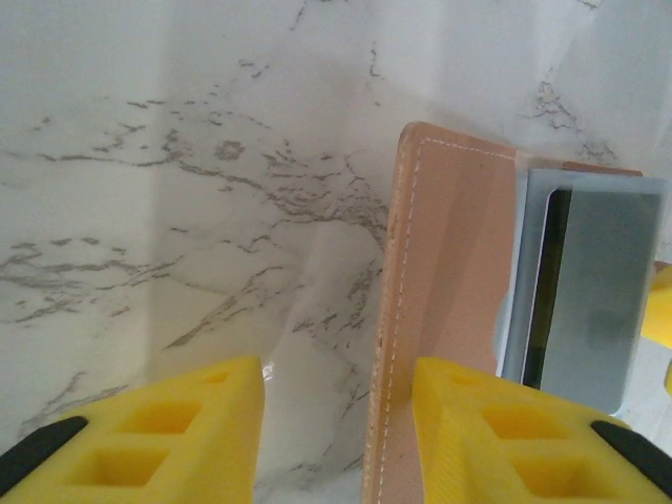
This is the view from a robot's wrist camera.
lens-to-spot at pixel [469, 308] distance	4 inches
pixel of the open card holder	[441, 315]
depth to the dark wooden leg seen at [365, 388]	no dark wooden leg visible
